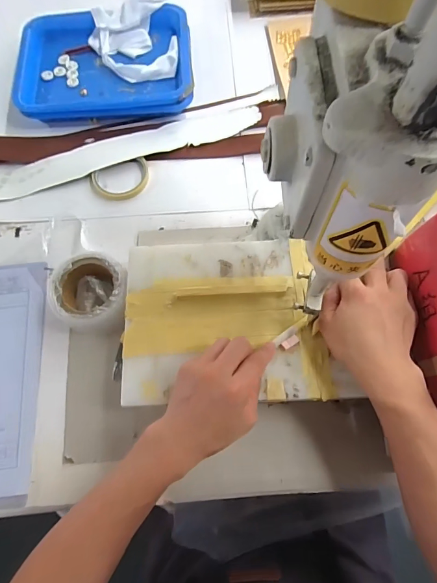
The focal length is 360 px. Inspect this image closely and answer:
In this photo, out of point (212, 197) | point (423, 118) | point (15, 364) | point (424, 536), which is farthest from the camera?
point (212, 197)

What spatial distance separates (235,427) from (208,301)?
0.507 feet

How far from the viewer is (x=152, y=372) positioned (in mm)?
405

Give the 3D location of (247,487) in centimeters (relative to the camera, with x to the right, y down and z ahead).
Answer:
(3.4, 23.2, 41.3)

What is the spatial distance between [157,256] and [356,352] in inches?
10.11

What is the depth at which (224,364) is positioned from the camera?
35.3cm

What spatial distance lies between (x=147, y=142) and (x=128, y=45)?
7.72 inches

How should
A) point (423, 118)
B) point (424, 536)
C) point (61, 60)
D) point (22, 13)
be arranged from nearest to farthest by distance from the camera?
point (423, 118) < point (424, 536) < point (61, 60) < point (22, 13)

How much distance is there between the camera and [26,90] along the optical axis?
0.608 meters

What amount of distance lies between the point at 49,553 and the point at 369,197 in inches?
15.67

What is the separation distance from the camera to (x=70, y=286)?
1.561 ft

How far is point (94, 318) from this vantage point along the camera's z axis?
450 mm

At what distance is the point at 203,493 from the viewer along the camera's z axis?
40.9 cm

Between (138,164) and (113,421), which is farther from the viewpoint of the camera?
(138,164)

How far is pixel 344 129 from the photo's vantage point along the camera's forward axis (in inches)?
7.22

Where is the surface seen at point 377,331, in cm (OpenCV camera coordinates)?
(15.5, 4.0, 35.4)

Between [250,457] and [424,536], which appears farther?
[250,457]

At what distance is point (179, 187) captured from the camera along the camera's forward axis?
0.575 metres

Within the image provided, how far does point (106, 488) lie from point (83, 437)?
0.334 feet

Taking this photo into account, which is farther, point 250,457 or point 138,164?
point 138,164

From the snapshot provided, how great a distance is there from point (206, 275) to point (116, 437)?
0.227 meters

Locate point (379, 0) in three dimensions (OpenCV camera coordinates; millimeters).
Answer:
(88, -159, 211)

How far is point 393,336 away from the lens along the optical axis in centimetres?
35.7
